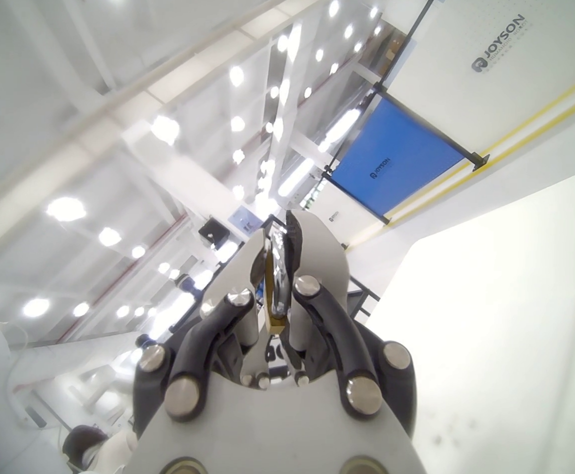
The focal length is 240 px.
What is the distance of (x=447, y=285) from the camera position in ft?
1.45

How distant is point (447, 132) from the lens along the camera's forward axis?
207.1 cm

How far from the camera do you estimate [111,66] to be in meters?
2.71

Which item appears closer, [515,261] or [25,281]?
[515,261]

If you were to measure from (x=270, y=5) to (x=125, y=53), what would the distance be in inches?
97.39

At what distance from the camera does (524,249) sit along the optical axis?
339 mm

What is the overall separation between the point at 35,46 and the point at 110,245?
3.25 meters

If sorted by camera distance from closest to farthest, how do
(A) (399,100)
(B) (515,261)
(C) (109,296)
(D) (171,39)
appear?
(B) (515,261) < (A) (399,100) < (D) (171,39) < (C) (109,296)

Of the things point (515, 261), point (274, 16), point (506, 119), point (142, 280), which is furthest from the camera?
point (142, 280)

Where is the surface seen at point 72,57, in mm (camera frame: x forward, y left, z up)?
(2320, 2347, 1959)

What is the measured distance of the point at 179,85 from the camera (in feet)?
9.88

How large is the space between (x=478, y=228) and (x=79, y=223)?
4806 mm

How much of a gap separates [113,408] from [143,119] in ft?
20.95

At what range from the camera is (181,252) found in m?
6.25

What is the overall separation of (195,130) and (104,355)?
568.0 centimetres

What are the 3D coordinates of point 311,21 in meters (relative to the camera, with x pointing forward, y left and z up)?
(4.128, -0.444, 3.926)

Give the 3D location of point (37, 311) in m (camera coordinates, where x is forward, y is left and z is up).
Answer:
(3.878, 4.401, -1.321)

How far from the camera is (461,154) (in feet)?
6.98

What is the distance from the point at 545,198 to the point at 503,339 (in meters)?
0.25

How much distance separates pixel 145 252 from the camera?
5.40 m

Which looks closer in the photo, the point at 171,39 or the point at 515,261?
the point at 515,261

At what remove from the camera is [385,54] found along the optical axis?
6.36 metres

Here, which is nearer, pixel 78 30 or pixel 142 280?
pixel 78 30
